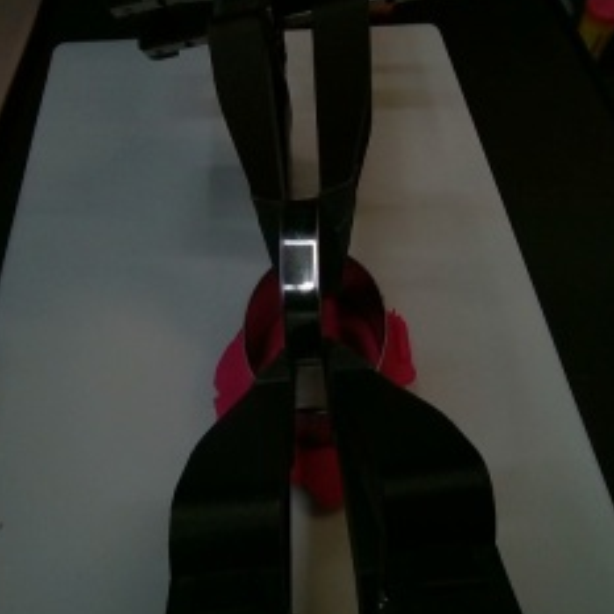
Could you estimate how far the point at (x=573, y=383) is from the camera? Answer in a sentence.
It's roughly 18.6 centimetres from the lens.
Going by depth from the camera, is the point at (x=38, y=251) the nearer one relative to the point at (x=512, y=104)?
Yes.
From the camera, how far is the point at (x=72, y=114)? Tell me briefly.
Somewhere near 22.7 centimetres.
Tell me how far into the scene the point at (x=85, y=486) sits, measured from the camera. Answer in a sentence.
It's about 15.9 centimetres away.
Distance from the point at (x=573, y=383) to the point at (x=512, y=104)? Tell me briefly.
Around 13.4 centimetres.
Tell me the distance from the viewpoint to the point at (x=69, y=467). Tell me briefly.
16.1 centimetres from the camera.
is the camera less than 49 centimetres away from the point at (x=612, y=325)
Yes.
